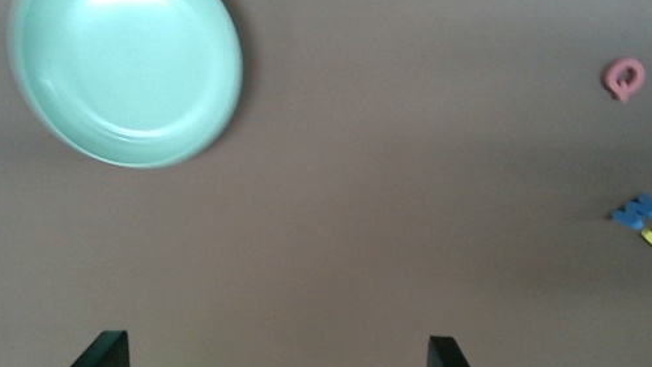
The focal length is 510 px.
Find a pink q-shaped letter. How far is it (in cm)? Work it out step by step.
Position in the image: (625, 75)
Edge pixels: (608, 92), (639, 62)
Size in the image = √((639 - 608)² + (92 - 62)²) = 43 px
Actual size ≈ 3.8 cm
Distance = focal length × actual size / size in the image = 510 × 3.8 / 43 = 45.1 cm
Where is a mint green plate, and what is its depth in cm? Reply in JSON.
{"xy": [126, 46], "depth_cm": 46.3}
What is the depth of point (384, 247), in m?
0.537
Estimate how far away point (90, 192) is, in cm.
51.9
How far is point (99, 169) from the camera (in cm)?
51.0
